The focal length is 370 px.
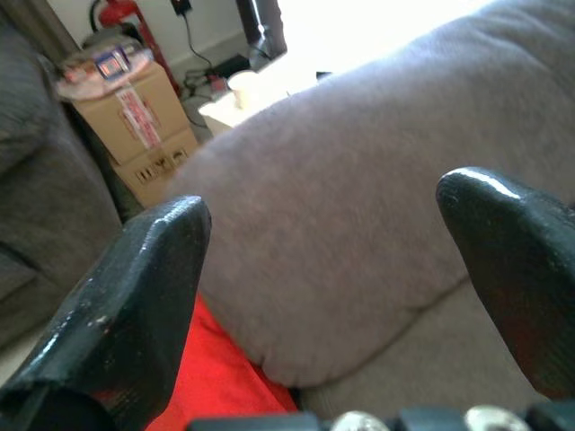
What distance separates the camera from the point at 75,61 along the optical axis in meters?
0.982

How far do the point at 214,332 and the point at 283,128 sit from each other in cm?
21.4

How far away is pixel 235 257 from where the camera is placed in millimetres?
313

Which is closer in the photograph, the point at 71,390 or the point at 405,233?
the point at 71,390

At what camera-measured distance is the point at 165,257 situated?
7.0 centimetres

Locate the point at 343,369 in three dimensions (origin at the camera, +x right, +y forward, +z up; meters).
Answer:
(0.053, 0.328, -0.145)

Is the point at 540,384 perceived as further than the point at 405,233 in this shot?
No

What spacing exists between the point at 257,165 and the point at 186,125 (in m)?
0.746

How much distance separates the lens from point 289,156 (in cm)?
33.9

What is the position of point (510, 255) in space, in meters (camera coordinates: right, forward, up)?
(0.046, 0.074, -0.010)

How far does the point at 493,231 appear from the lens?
0.262 ft

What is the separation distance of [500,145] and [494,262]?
33.0cm

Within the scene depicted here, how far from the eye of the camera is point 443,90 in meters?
0.369

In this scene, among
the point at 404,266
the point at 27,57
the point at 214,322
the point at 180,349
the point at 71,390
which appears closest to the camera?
the point at 71,390

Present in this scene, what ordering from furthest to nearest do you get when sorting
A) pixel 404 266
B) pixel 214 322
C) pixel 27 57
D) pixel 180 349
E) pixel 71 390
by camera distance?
1. pixel 27 57
2. pixel 214 322
3. pixel 404 266
4. pixel 180 349
5. pixel 71 390

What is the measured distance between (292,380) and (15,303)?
2.709 feet

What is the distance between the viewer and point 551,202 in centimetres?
7.2

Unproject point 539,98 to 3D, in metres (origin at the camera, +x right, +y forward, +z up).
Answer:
(0.266, 0.378, 0.116)

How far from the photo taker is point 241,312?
0.310m

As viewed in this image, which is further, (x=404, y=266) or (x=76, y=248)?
(x=76, y=248)

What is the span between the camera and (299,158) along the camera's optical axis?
337 millimetres

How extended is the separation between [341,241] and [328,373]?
4.79 inches

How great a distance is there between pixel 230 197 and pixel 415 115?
19.6 centimetres
